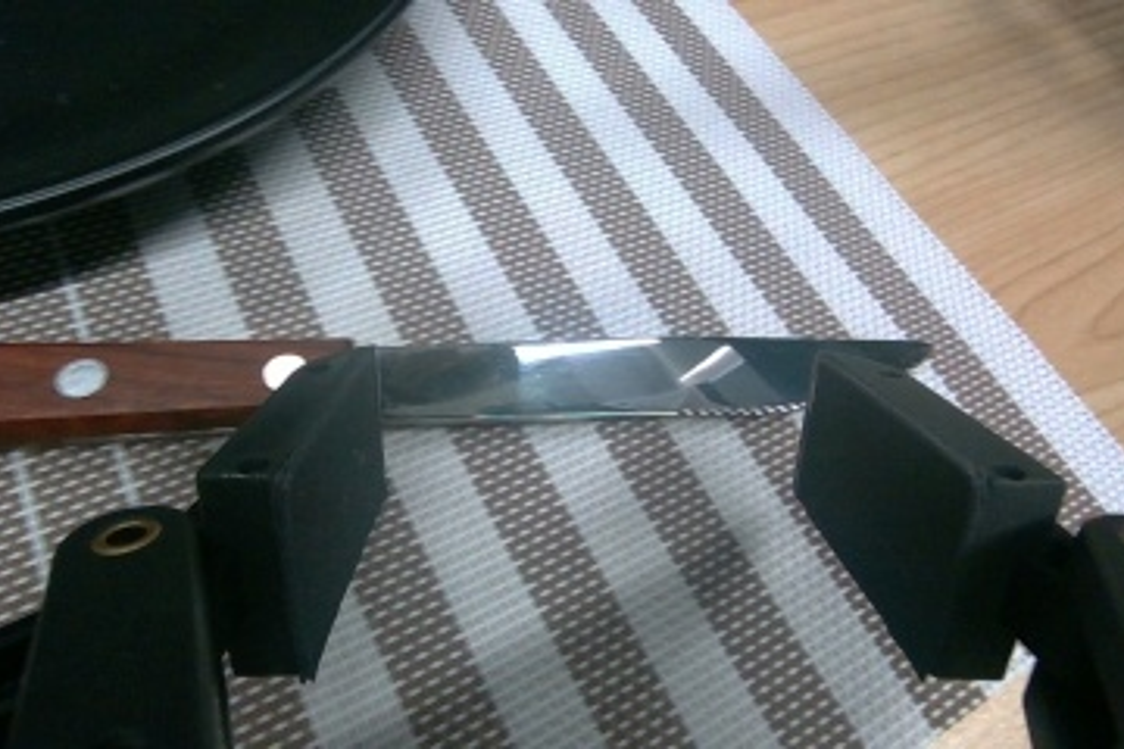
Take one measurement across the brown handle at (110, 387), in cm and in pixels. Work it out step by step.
True span ≈ 1.2 cm
Opposite edges: (110, 345), (111, 436)
Span in the image = √((111 − 110)² + (436 − 345)²) = 91 px
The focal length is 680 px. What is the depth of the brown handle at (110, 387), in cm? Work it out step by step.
Depth = focal length × true span ÷ span in the image = 680 × 1.2 ÷ 91 = 9.0 cm
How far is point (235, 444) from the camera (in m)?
0.067
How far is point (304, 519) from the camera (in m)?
0.066
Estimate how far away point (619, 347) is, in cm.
11.0
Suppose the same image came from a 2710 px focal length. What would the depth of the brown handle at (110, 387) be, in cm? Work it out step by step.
Depth = focal length × true span ÷ span in the image = 2710 × 1.2 ÷ 91 = 35.7 cm
